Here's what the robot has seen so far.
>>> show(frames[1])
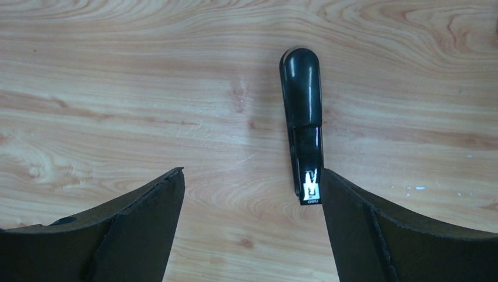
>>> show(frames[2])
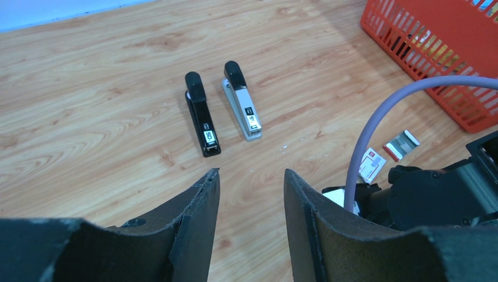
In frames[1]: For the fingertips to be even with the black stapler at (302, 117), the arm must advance 0.068 metres.
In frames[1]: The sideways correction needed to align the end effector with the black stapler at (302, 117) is 0.042 metres right.
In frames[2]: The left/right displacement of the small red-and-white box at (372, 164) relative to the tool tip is 0.217 metres right.
